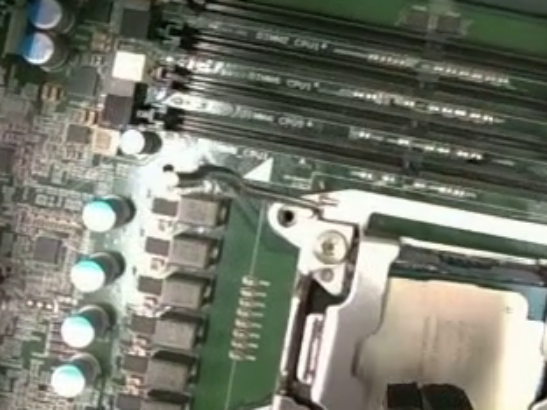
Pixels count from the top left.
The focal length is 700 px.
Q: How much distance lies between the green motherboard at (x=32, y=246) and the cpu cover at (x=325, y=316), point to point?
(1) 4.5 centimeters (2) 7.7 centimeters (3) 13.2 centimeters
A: 2
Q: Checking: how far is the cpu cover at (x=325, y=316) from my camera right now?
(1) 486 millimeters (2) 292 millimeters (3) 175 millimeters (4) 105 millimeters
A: 3
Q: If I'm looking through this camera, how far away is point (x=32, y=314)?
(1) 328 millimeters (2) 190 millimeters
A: 2
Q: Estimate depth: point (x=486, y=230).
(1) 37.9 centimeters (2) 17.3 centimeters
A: 2
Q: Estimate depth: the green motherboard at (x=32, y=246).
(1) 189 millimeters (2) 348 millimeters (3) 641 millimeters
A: 1
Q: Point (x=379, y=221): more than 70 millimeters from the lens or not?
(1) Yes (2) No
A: 1
